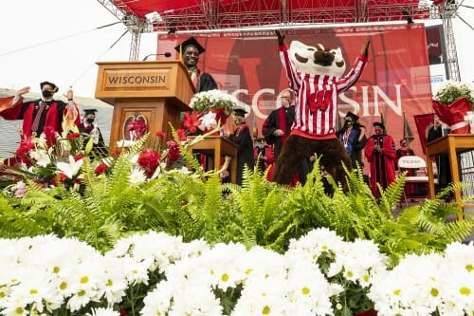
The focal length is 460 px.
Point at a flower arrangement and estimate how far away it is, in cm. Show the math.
Location: (209, 110)
Edge pixels: (183, 125), (231, 96)
Span in pixels = √((231 - 183)² + (125 - 96)²) = 56 px
Actual span ≈ 55.0 cm
Depth = focal length · actual span / span in pixels = 460 · 55.0 / 56 = 451.8 cm
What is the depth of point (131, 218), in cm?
215.1
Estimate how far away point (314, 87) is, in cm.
386.1
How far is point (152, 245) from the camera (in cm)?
192.6
